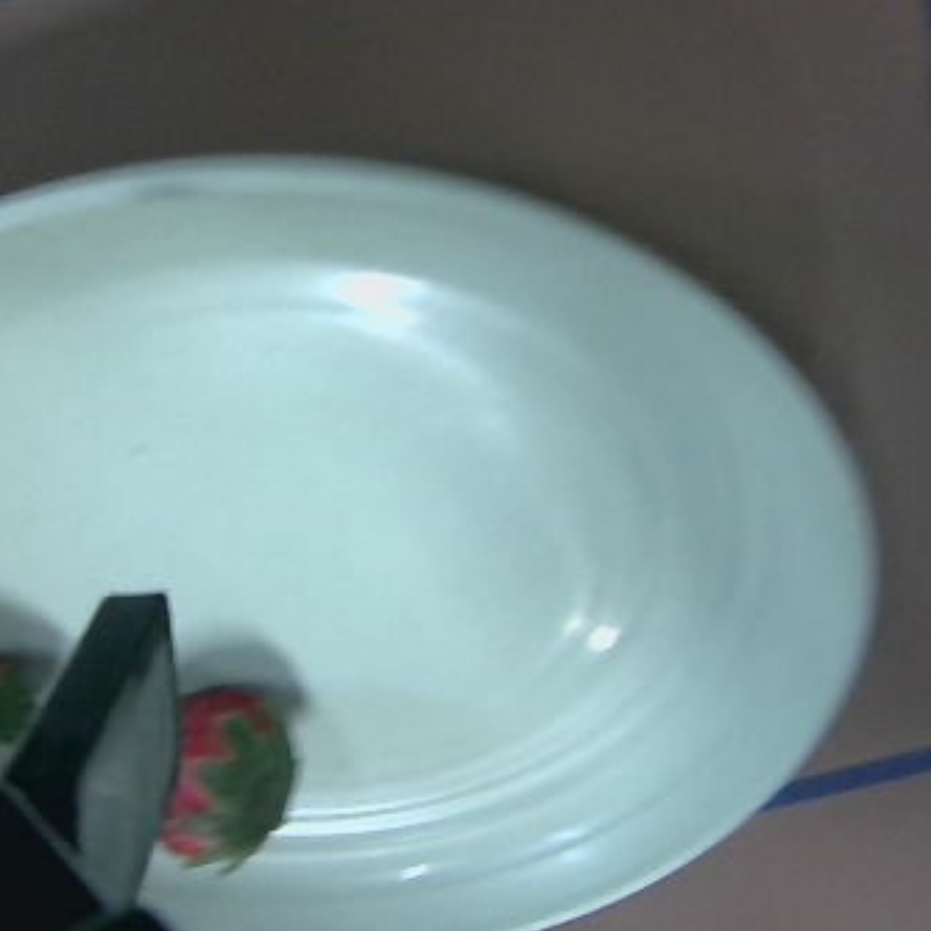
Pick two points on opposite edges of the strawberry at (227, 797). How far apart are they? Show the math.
Physical span ≈ 3.0 cm
Edges: (218, 861), (244, 690)
Span in pixels = √((244 − 218)² + (861 − 690)²) = 173 px
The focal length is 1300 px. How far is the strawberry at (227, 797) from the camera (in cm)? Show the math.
Depth = focal length × physical span ÷ span in pixels = 1300 × 3.0 ÷ 173 = 22.5 cm
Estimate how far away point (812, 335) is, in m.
0.209
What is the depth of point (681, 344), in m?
0.188
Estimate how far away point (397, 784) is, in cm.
27.2
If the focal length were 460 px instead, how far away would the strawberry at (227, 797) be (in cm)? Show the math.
Depth = focal length × physical span ÷ span in pixels = 460 × 3.0 ÷ 173 = 8.0 cm
